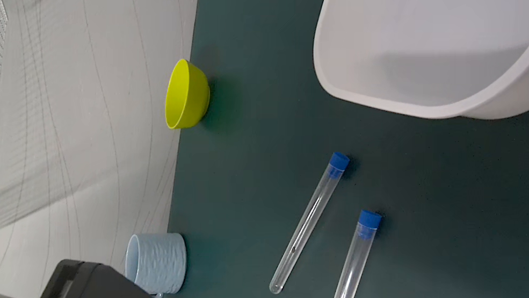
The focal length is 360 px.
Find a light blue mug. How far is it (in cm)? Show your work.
Pixel: (157, 252)
Edges: (124, 263), (186, 263)
Size in pixels = 186 - 124 = 62 px
Physical size ≈ 11.0 cm
Distance = focal length * physical size / size in pixels = 360 * 11.0 / 62 = 63.9 cm
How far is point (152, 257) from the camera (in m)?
0.603
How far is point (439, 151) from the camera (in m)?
0.257
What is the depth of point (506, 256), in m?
0.213
